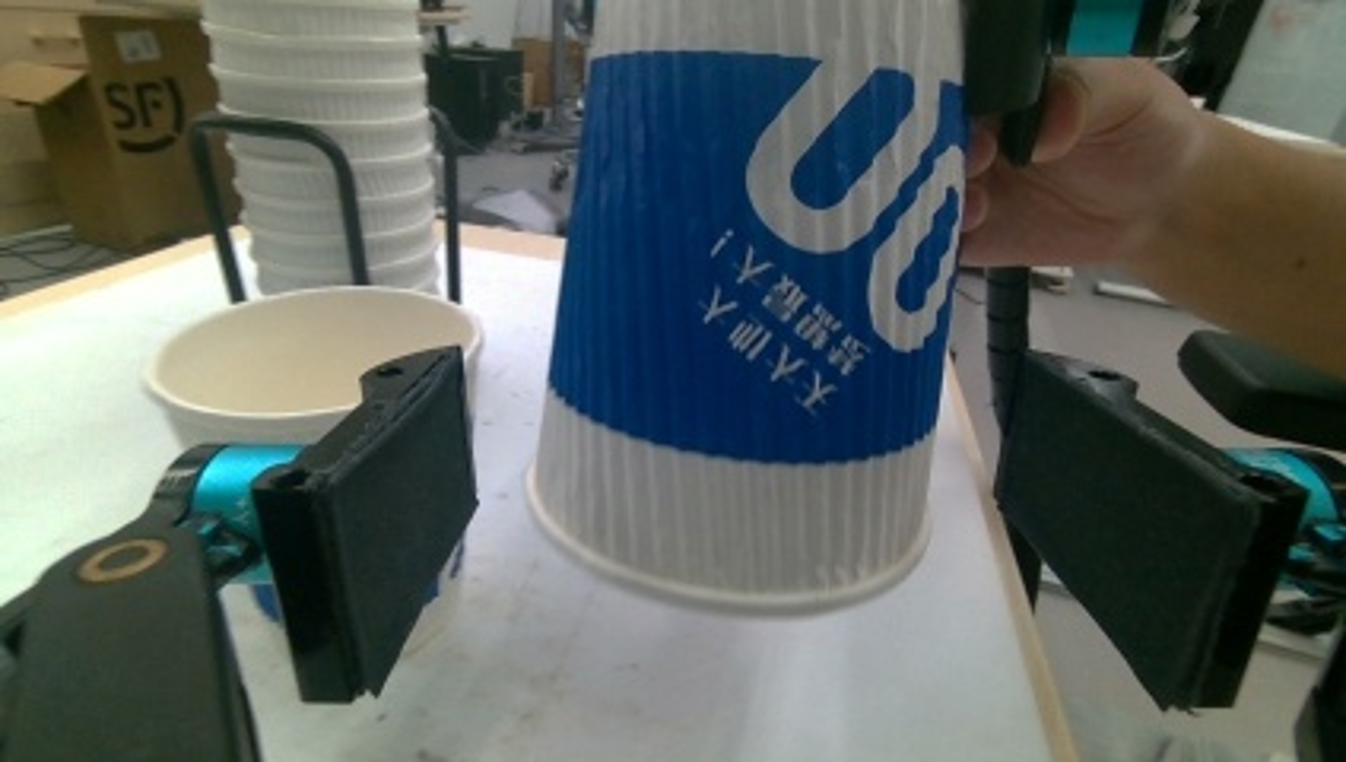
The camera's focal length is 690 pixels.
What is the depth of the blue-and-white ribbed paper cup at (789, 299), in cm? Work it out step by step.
True size ≈ 5.8 cm
Edges: (563, 277), (946, 315)
Apparent size = √((946 − 563)² + (315 − 277)²) = 385 px
Depth = focal length × true size ÷ apparent size = 690 × 5.8 ÷ 385 = 10.4 cm
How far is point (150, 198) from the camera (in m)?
2.16
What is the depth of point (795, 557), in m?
0.10
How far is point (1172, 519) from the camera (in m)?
0.07
